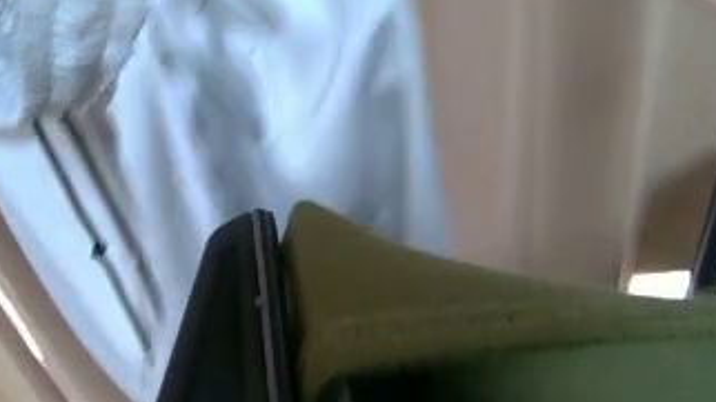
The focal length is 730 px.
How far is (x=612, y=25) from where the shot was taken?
0.863 m

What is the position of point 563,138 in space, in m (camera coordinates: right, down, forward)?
(0.238, -0.072, 0.935)

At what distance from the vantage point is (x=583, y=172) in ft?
3.225

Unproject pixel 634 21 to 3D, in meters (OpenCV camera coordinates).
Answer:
(0.291, -0.192, 0.869)

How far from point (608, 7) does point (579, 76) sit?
7.8cm

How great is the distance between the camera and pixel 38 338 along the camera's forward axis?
2.499 ft

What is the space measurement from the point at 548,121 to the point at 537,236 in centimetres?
18.1

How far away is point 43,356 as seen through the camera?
78.3cm

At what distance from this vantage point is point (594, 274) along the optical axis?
111.5cm

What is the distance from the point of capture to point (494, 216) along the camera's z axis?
96.4 centimetres

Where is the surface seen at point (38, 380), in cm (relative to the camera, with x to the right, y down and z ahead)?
(-37.8, 21.2, 80.1)

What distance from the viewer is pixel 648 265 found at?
1.150 metres

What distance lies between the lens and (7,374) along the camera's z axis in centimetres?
78.2

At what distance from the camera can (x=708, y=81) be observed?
38.27 inches

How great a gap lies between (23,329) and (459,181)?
53.5cm
